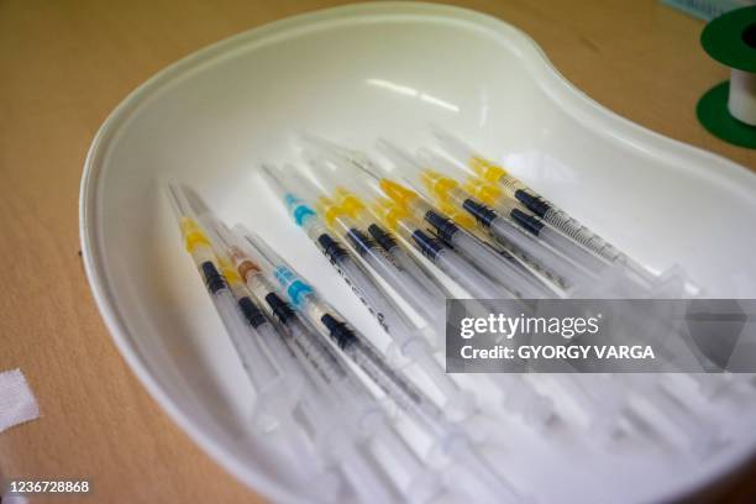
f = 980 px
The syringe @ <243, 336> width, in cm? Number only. 1.3
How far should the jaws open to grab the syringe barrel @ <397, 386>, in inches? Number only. 0.3
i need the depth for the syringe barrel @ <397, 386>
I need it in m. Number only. 0.308
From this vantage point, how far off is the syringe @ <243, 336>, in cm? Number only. 33.1
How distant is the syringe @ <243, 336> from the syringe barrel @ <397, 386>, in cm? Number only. 5.8
